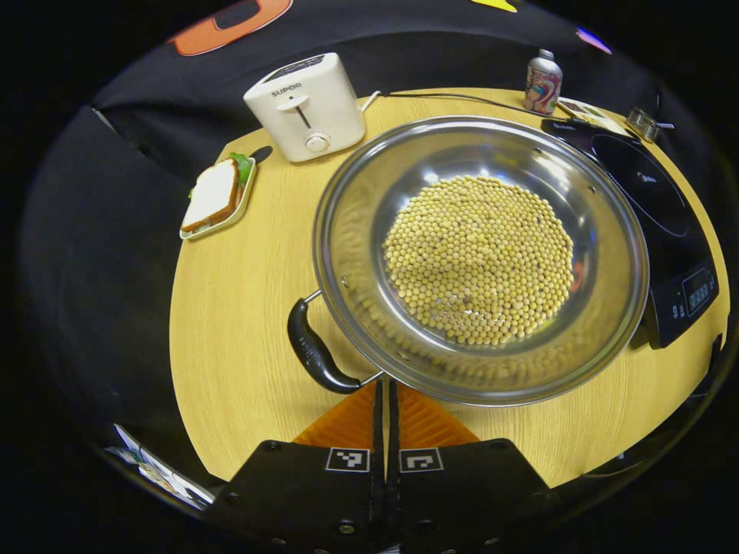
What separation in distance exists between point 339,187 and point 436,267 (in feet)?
0.355

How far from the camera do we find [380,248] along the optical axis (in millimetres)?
214

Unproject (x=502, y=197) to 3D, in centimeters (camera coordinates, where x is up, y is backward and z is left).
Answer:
(9.3, -21.1, -13.2)

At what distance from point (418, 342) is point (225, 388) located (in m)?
0.222

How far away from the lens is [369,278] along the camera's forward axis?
0.629 ft

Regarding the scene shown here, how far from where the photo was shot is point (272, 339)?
22.7 centimetres

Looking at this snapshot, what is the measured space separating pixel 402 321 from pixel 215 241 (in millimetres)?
289

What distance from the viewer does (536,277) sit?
17.8cm

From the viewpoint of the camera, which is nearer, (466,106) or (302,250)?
(302,250)

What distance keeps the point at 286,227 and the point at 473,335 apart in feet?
0.784

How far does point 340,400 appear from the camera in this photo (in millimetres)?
188

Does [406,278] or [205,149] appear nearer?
[406,278]

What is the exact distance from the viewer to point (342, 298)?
15.3 centimetres

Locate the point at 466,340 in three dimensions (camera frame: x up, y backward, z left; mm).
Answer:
(-56, -173, -74)

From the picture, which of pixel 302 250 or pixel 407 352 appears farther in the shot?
pixel 302 250

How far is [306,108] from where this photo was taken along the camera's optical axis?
215 mm

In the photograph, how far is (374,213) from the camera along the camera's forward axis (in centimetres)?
21.3

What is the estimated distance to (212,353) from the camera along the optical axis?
0.236m

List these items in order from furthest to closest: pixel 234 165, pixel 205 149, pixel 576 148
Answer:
1. pixel 205 149
2. pixel 234 165
3. pixel 576 148

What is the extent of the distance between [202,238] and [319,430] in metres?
0.354

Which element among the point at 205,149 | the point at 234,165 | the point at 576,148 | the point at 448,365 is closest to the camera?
the point at 448,365

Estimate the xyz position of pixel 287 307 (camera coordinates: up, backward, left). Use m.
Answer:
(-0.034, -0.236, 0.083)

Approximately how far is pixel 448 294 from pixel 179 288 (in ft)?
1.185
